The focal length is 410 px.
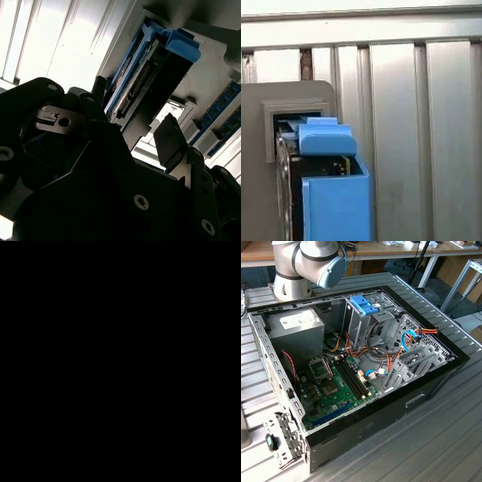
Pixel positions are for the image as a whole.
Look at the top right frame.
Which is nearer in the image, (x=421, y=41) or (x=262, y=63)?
(x=262, y=63)

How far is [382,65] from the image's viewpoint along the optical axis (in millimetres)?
289

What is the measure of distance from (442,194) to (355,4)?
0.147m

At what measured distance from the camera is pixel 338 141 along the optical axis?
0.119 meters

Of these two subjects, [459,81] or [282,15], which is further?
[459,81]

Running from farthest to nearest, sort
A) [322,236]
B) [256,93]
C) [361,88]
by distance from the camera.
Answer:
[361,88] > [256,93] > [322,236]

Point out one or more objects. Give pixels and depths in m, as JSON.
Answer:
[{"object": "disk", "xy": [332, 221], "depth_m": 0.124}, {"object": "table", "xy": [476, 159], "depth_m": 0.307}]

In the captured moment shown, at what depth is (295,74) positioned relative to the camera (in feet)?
0.906

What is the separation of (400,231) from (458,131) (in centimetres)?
8.1

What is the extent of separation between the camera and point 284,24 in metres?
0.274

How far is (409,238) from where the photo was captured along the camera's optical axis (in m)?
0.300

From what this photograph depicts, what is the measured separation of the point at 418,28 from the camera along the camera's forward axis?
0.292 meters

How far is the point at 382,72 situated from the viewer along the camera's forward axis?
289 mm

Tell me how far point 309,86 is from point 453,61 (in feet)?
0.341

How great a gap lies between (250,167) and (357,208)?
0.157 metres

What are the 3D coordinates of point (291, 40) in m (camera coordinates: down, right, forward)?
(-0.055, -0.048, 0.275)

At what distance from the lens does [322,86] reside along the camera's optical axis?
27.4 centimetres

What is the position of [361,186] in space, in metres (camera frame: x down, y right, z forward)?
(0.020, -0.001, 0.126)
